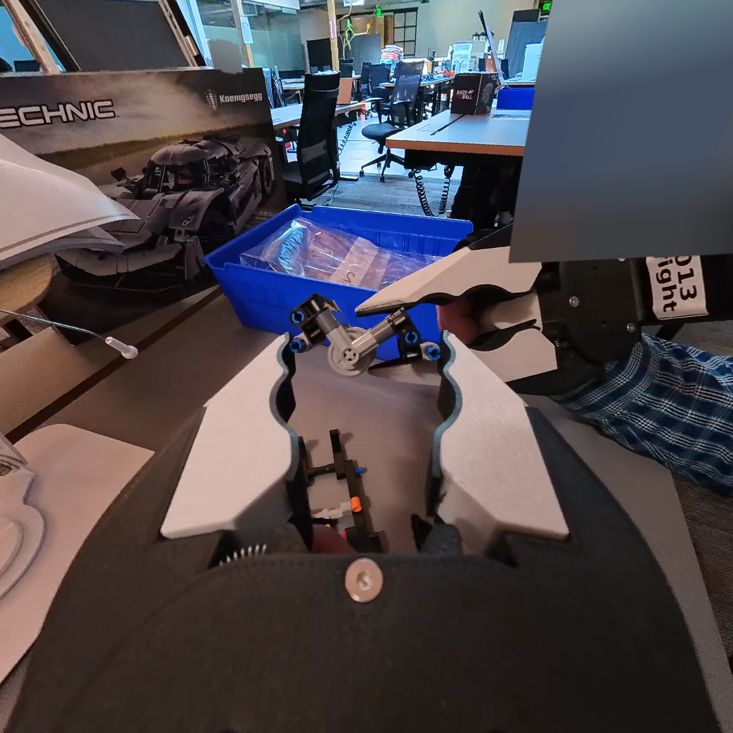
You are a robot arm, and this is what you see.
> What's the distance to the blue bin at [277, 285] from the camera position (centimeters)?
Around 34.5 cm
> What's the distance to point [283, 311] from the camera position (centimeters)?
Around 37.7 cm
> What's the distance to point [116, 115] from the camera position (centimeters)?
Around 34.4 cm
